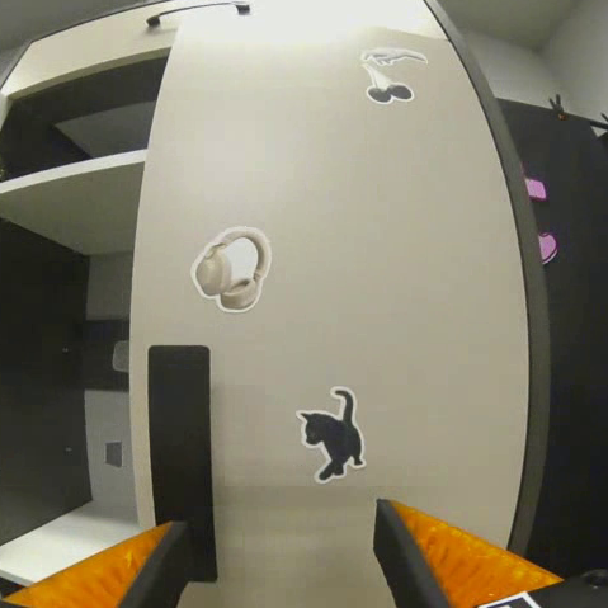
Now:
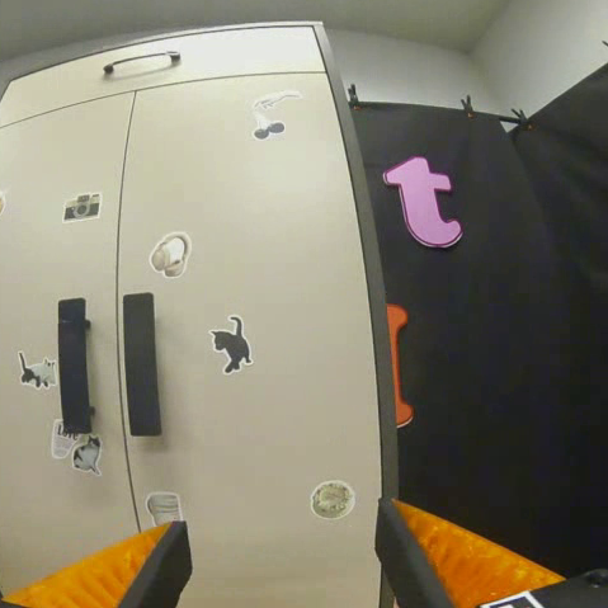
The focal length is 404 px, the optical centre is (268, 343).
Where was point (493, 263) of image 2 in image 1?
[587, 287]
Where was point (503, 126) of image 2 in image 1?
[594, 131]
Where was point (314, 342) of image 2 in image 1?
[464, 431]
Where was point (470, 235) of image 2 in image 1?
[565, 253]
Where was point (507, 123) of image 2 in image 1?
[597, 129]
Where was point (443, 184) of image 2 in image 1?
[538, 192]
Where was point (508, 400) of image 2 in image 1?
[591, 445]
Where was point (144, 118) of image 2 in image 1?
[210, 72]
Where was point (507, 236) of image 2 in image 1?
[601, 257]
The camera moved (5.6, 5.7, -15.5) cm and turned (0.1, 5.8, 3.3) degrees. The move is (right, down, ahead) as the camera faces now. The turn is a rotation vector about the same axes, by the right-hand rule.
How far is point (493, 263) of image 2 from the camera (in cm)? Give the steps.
In image 1: (587, 287)
Lens distortion: too large to triangulate
Depth ~ 90.8 cm
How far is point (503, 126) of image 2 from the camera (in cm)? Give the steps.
In image 1: (594, 131)
Lens distortion: too large to triangulate
Depth ~ 100.5 cm
